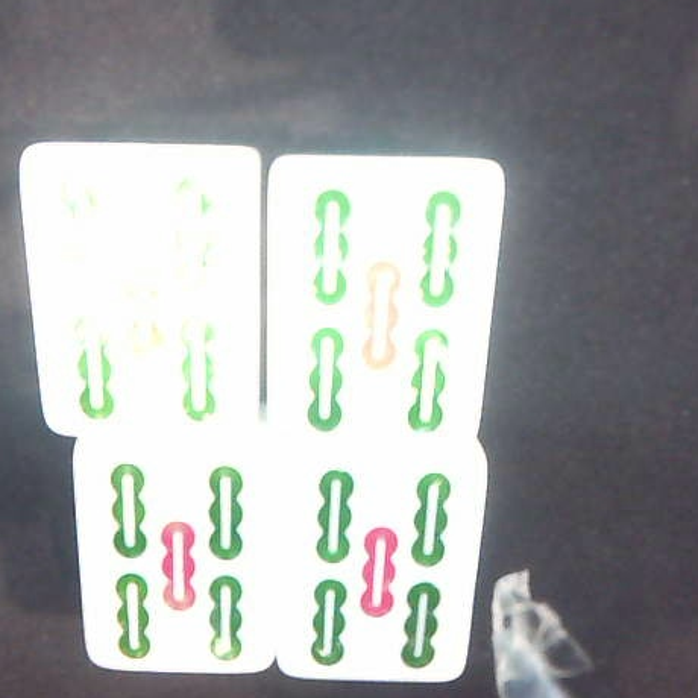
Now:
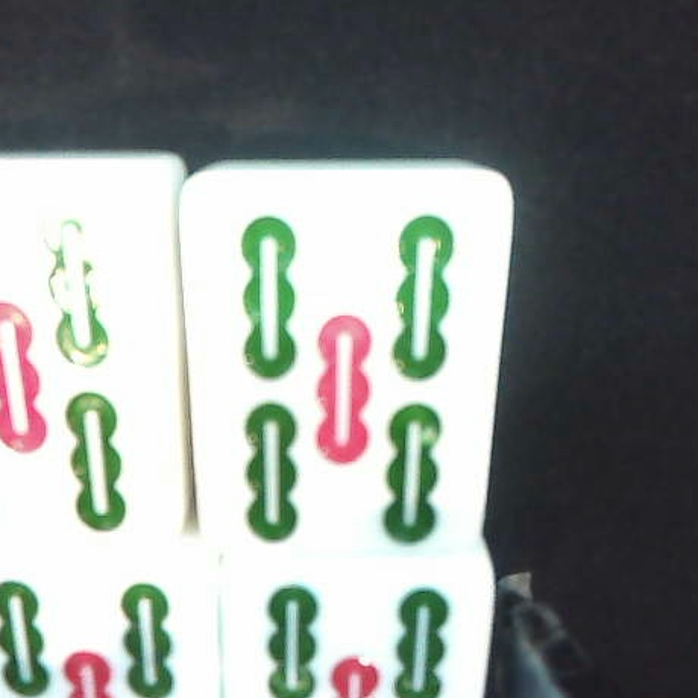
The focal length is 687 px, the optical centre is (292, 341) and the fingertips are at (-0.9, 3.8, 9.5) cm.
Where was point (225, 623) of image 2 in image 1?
[284, 497]
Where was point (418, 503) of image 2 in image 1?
[431, 403]
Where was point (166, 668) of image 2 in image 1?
[238, 534]
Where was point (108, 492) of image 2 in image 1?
[206, 392]
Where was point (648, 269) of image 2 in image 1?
[601, 242]
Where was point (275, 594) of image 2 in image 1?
[323, 475]
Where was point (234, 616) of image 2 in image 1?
[292, 492]
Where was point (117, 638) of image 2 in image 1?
[203, 509]
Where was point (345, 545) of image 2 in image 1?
[377, 435]
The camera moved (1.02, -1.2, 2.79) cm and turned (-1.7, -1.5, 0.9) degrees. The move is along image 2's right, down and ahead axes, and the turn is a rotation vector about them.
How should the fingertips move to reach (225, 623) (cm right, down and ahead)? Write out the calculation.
Same point in image 1: (284, 497)
Lens distortion: small
Without the rotation = (284, 497) rotated by (1.7, 1.5, -0.9) degrees = (304, 476)
Parallax in y = 476 - 623 = -147 px
Pixels from centre = 476 - 341 = 135 px
Depth = (focal length * move down - pixels from centre * move ahead) / parallax = (687 * (-1.2) - 135 * 2.79) / (-147) = (-824.4 - 376.65) / (-147) = -1201.05 / (-147) = 8.2 cm
Right of the camera = (x - centre x) * depth / focal length = (225 - 292) * 8.2 / 687 = -0.8 cm
Down from the camera = (y - centre y) * depth / focal length = (623 - 341) * 8.2 / 687 = 3.4 cm
Offset = (right, down, depth) - fingertips = (-0.8, 3.4, 8.2) - (-0.9, 3.8, 9.5) = (0.1, -0.4, -1.3) cm
Between the fingers? maybe
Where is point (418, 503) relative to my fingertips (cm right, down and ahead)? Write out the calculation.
Same point in image 1: (431, 403)
Lens distortion: small
Without the rotation = (431, 403) rotated by (1.7, 1.5, -0.9) degrees = (450, 380)
Parallax in y = 380 - 503 = -123 px
Pixels from centre = 380 - 341 = 39 px
Depth = (focal length * move down - pixels from centre * move ahead) / parallax = (687 * (-1.2) - 39 * 2.79) / (-123) = (-824.4 - 108.81) / (-123) = -933.21 / (-123) = 7.6 cm
Right of the camera = (x - centre x) * depth / focal length = (418 - 292) * 7.6 / 687 = 1.4 cm
Down from the camera = (y - centre y) * depth / focal length = (503 - 341) * 7.6 / 687 = 1.8 cm
Offset = (right, down, depth) - fingertips = (1.4, 1.8, 7.6) - (-0.9, 3.8, 9.5) = (2.3, -2.0, -1.9) cm
Between the fingers? no
